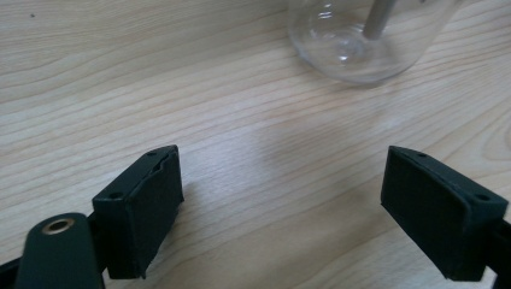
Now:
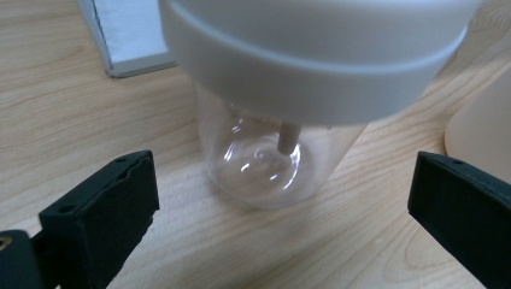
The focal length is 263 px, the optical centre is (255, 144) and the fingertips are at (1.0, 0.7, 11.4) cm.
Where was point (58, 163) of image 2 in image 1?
[143, 44]
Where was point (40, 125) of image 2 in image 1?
[122, 14]
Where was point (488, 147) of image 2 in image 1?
out of view
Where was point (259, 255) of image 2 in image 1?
[350, 128]
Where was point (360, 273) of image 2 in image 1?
[457, 150]
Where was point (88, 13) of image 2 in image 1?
out of view
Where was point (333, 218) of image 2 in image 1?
[424, 101]
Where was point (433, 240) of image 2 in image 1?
out of view
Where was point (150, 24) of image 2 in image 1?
out of view
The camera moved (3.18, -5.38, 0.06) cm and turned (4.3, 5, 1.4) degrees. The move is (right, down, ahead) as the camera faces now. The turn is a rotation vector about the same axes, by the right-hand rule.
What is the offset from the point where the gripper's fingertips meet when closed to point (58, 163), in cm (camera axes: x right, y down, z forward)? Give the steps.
Match in image 1: (143, 44)
Lens distortion: small
With the camera's turn undone = (143, 44) rotated by (-4.3, -5, -1.4) degrees = (116, 65)
Shift in y = 65 - 163 = -98 px
Pixels from centre = 65 - 144 = -79 px
Depth = (focal length × move down - pixels from centre × move ahead) / shift = (263 × (-5.38) - (-79) × 0.06) / (-98) = (-1414.94 - (-4.74)) / (-98) = -1410.2 / (-98) = 14.4 cm
Right of the camera = (x - centre x) × depth / focal length = (58 - 255) × 14.4 / 263 = -10.8 cm
Down from the camera = (y - centre y) × depth / focal length = (163 - 144) × 14.4 / 263 = 1.0 cm
From the fingertips = (right, down, depth) - fingertips = (-10.8, 1.0, 14.4) - (1.0, 0.7, 11.4) = (-11.8, 0.3, 3.0) cm
If I closed now, would that point be between the fingertips? no
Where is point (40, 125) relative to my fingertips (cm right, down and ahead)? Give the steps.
Match in image 1: (122, 14)
Lens distortion: small
With the camera's turn undone = (122, 14) rotated by (-4.3, -5, -1.4) degrees = (94, 36)
Shift in y = 36 - 125 = -89 px
Pixels from centre = 36 - 144 = -108 px
Depth = (focal length × move down - pixels from centre × move ahead) / shift = (263 × (-5.38) - (-108) × 0.06) / (-89) = (-1414.94 - (-6.48)) / (-89) = -1408.46 / (-89) = 15.8 cm
Right of the camera ≈ -13.1 cm
Down from the camera ≈ -1.1 cm
From the fingertips = (right, down, depth) - fingertips = (-13.1, -1.1, 15.8) - (1.0, 0.7, 11.4) = (-14.1, -1.8, 4.4) cm
If I closed now, would that point be between the fingertips? no
